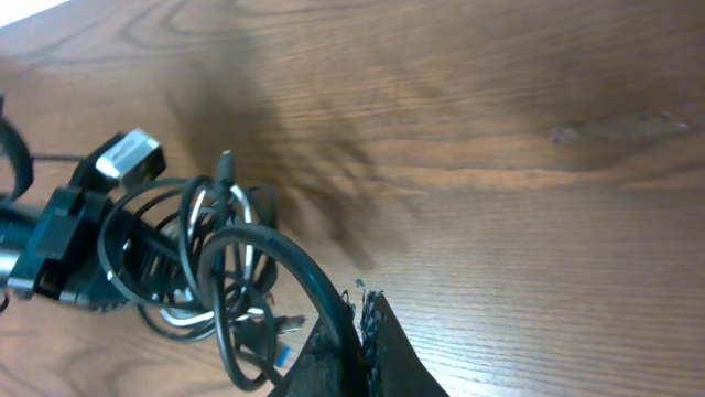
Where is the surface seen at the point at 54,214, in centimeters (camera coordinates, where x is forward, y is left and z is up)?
(21.8, 18.2, -1.1)

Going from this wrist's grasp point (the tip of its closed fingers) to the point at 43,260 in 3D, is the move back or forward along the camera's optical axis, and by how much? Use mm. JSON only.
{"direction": "forward", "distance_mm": 113}

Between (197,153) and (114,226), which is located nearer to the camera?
(114,226)

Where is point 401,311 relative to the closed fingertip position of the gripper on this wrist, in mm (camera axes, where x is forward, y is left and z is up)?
(206, -44, -62)

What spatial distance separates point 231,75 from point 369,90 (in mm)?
180

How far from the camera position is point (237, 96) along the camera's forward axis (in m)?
0.41

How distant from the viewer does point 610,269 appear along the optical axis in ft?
0.81

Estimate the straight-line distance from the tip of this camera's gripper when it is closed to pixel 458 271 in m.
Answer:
0.21

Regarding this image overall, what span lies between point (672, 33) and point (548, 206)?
0.15 meters

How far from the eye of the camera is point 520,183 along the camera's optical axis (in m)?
0.28

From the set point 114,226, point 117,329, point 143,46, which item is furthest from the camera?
point 143,46

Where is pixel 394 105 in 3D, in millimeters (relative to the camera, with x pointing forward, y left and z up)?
(333, -42, 85)

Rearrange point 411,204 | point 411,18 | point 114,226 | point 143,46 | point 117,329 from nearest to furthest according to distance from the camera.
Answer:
point 114,226, point 411,204, point 411,18, point 117,329, point 143,46

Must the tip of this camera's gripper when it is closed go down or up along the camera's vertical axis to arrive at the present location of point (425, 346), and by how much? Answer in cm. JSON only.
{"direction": "down", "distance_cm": 8.7}

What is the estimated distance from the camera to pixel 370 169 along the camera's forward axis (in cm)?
33.2

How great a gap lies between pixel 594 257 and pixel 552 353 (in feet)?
0.25

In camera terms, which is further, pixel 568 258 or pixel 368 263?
pixel 368 263

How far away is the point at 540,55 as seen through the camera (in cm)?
28.9

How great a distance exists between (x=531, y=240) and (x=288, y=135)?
0.25 meters

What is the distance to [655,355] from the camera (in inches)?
9.13

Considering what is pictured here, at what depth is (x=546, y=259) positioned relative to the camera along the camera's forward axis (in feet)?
0.87

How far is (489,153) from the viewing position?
0.29 m

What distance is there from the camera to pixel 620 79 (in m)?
0.26

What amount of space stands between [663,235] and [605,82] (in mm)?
118

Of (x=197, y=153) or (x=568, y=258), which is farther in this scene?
(x=197, y=153)

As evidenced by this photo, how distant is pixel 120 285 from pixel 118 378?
27.9 centimetres

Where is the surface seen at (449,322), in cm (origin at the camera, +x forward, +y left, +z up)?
(28.4, -8.0, -10.0)
